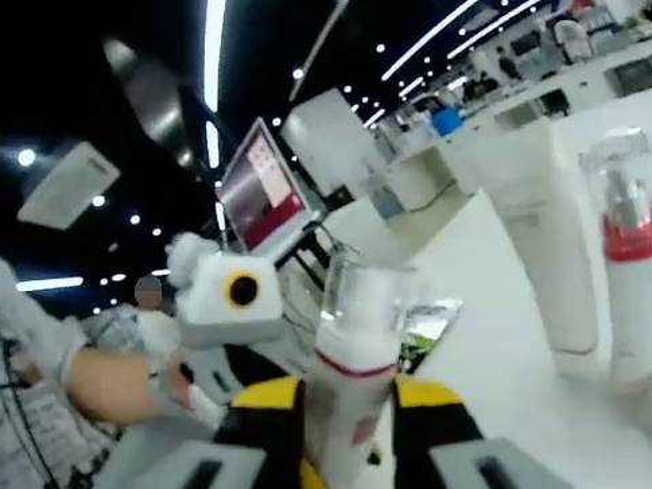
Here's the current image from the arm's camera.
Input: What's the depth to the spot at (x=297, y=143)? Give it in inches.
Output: 176 in
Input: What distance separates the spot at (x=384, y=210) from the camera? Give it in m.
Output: 4.21 m
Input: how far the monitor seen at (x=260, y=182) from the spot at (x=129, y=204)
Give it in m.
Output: 3.90 m
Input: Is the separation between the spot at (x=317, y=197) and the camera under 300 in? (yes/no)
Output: yes
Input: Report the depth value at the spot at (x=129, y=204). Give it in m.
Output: 3.39 m
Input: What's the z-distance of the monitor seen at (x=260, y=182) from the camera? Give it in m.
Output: 0.64 m
